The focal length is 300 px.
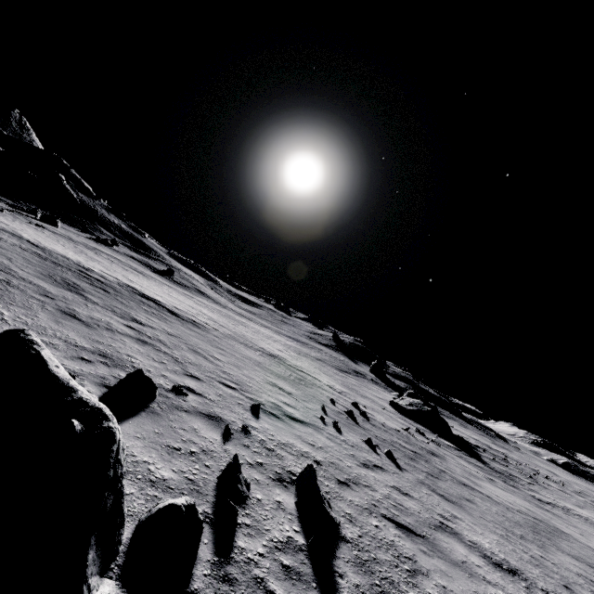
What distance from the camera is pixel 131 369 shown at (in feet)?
21.2

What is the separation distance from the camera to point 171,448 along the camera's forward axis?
4418mm

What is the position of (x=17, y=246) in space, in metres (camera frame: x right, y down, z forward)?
(-12.33, -2.23, 13.09)

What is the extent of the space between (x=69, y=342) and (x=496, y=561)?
1013cm

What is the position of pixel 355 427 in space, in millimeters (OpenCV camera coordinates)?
(2319, 5214, 11875)

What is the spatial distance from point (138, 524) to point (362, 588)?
278cm

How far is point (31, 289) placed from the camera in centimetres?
834

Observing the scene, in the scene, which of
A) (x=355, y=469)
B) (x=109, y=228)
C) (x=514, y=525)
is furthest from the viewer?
(x=109, y=228)

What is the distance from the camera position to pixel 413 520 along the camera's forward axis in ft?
20.4

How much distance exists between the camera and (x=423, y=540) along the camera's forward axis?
18.3ft

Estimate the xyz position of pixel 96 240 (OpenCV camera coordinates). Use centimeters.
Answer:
(-3052, -857, 4531)

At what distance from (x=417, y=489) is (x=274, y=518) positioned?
606 centimetres

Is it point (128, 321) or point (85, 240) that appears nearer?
point (128, 321)

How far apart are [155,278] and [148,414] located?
32189mm

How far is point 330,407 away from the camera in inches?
522

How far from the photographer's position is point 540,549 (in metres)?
8.45

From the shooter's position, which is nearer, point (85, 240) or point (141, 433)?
point (141, 433)

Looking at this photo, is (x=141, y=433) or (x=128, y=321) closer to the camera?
(x=141, y=433)

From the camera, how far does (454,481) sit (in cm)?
1148

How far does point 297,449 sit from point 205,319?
15997mm

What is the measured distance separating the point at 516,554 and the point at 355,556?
19.9ft

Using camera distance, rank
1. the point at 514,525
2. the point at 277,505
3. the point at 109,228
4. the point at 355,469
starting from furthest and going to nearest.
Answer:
the point at 109,228
the point at 514,525
the point at 355,469
the point at 277,505

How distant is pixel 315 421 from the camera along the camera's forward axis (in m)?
9.80
